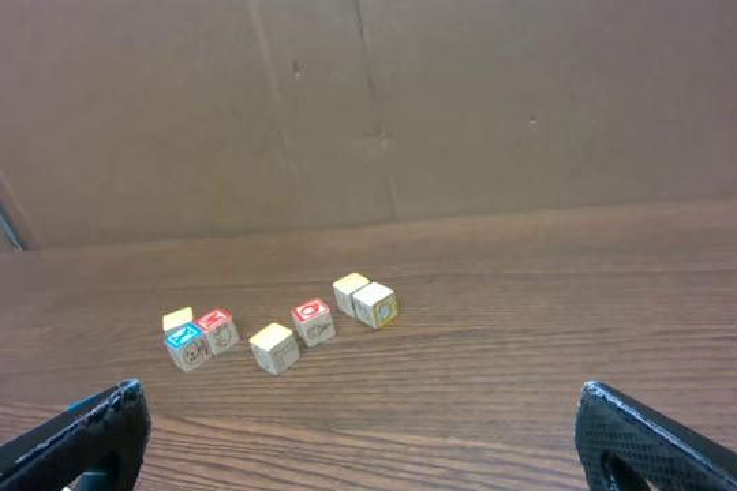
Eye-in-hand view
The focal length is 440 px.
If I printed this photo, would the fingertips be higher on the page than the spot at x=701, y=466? Yes.
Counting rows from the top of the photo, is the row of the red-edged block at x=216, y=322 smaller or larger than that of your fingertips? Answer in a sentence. The row number is smaller for the red-edged block at x=216, y=322.
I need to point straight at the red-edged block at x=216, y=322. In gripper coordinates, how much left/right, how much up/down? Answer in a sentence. Shift 14.5 centimeters to the left and 18.4 centimeters down.
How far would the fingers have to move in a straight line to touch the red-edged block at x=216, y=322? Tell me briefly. 37.7 centimeters away.
